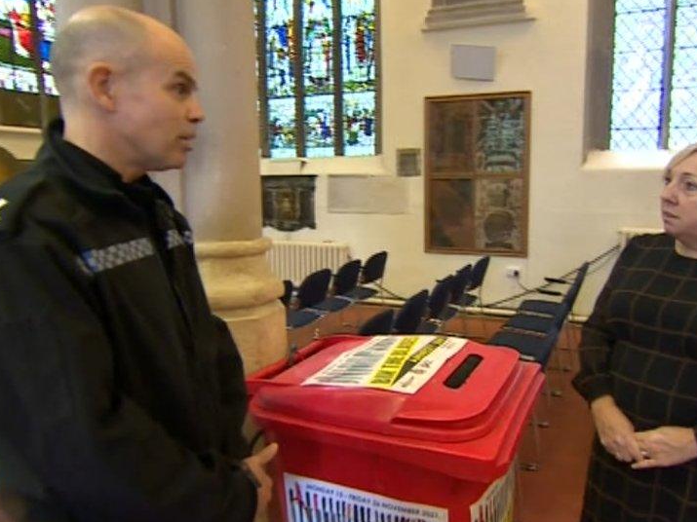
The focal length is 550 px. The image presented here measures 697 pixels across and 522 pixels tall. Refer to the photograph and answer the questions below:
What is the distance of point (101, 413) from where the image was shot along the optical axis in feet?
2.50

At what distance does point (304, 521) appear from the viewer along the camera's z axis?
126 cm

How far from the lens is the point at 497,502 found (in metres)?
1.19

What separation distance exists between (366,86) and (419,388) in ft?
20.4

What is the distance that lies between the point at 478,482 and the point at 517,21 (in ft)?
17.9

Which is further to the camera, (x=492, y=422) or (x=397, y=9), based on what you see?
(x=397, y=9)

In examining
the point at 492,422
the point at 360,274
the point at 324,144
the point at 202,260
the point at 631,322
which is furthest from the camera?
the point at 324,144

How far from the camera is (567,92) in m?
5.35

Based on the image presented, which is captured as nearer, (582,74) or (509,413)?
(509,413)

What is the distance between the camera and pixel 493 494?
115 cm

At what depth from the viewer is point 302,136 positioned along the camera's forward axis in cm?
734

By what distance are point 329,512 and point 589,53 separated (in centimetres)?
542

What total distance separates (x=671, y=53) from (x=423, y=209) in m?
3.01

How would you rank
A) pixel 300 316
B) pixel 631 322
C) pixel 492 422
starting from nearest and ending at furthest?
pixel 492 422
pixel 631 322
pixel 300 316

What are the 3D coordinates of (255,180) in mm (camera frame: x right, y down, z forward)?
(-279, -245, 1712)

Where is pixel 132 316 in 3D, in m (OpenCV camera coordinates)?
(-0.32, 0.08, 0.86)

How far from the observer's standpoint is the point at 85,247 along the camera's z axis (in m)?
0.82

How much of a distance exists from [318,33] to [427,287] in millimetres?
3574

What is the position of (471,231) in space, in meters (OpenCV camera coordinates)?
(1.35, -0.33, 5.96)

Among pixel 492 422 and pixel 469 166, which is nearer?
pixel 492 422

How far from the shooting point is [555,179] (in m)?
5.53

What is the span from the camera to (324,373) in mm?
1250

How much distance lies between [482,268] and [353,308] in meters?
1.91
